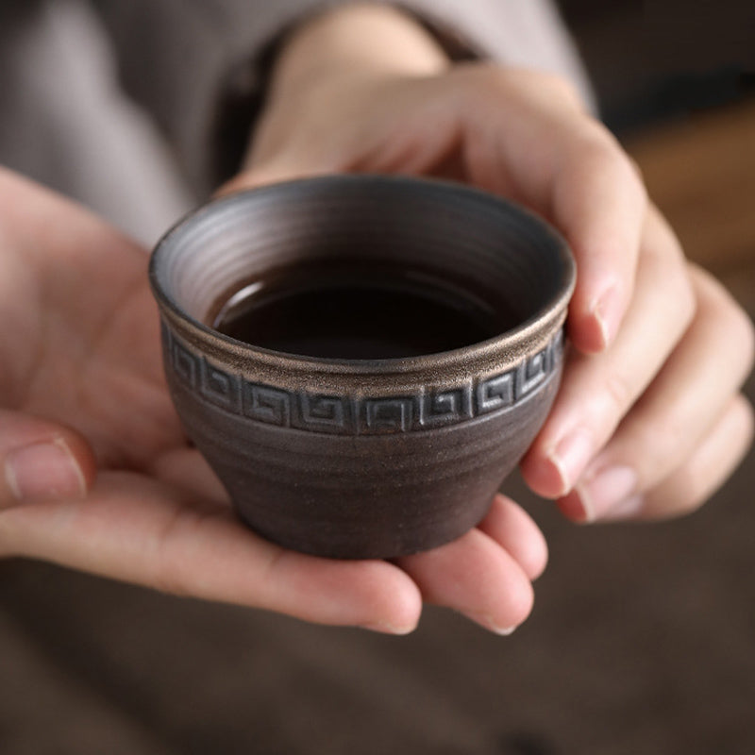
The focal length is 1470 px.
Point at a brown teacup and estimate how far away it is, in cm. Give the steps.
Location: (361, 353)
Endpoints: (165, 353), (562, 353)
Apparent span = 562 - 165 = 397 px
Actual span ≈ 7.0 cm
Depth = focal length * actual span / apparent span = 1470 * 7.0 / 397 = 25.9 cm
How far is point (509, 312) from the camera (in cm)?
27.3
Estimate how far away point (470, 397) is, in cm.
23.8
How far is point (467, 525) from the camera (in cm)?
27.2
